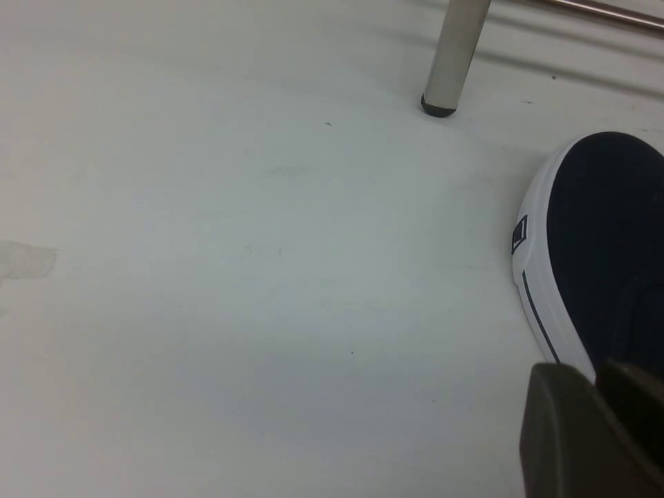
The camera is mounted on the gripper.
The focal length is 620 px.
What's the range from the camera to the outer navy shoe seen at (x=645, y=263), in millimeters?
241 mm

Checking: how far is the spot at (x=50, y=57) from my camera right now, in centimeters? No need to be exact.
36 cm

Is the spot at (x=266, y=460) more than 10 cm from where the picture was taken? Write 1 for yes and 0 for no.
1

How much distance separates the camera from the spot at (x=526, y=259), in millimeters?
286 mm

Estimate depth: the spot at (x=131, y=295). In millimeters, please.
256 mm

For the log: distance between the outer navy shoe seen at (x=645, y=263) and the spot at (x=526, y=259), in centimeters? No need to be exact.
6 cm

